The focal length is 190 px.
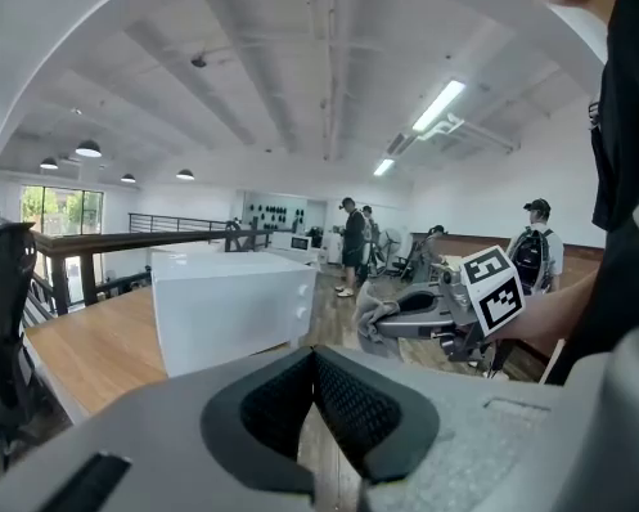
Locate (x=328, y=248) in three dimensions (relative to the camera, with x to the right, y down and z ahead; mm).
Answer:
(268, -209, 5782)

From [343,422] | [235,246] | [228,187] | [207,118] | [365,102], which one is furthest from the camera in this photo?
[228,187]

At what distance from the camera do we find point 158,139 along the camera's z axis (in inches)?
165.41

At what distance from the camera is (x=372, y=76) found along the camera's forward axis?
2.209 meters

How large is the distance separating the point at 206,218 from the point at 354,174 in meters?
4.680

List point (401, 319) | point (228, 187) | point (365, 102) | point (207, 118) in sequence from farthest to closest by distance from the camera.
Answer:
1. point (228, 187)
2. point (207, 118)
3. point (365, 102)
4. point (401, 319)

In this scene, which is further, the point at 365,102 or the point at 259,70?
the point at 365,102

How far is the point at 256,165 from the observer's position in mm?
5321

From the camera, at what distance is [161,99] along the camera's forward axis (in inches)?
106.07

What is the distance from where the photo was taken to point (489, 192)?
9.128ft

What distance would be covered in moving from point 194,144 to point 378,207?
5896 millimetres

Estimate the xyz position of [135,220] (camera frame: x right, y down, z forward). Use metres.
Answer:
(-6.232, -1.147, 5.039)

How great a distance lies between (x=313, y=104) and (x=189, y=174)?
4008mm

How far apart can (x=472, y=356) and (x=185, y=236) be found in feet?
5.227

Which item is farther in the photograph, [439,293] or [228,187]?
[228,187]

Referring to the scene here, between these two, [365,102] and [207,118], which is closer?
[365,102]

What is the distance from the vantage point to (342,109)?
10.199 feet

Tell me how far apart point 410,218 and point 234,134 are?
5524mm

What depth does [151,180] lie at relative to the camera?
197.87 inches

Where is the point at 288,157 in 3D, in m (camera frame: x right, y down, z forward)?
(-0.907, -2.926, 5.347)

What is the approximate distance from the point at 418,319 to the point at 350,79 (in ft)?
11.561

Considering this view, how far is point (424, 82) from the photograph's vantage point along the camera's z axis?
2.047 meters

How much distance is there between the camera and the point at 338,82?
230.8cm
